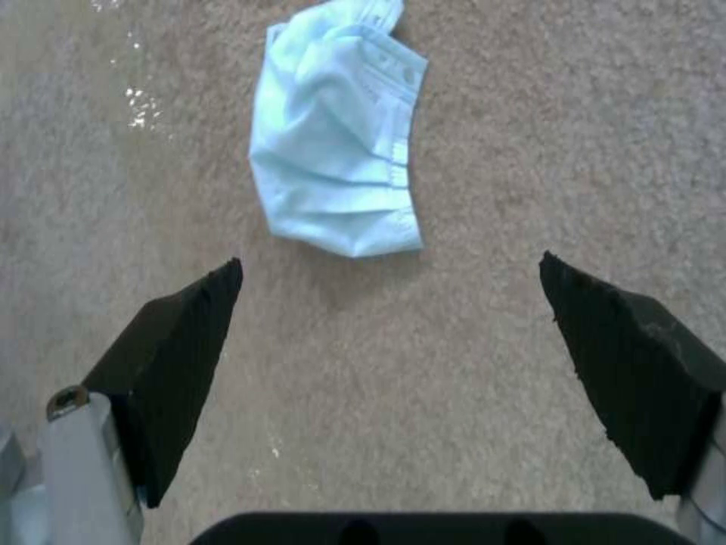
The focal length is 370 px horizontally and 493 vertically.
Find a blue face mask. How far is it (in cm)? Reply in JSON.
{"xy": [339, 143], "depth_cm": 17.7}
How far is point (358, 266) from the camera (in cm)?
20.1
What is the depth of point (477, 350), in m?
0.19
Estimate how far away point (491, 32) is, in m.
0.18
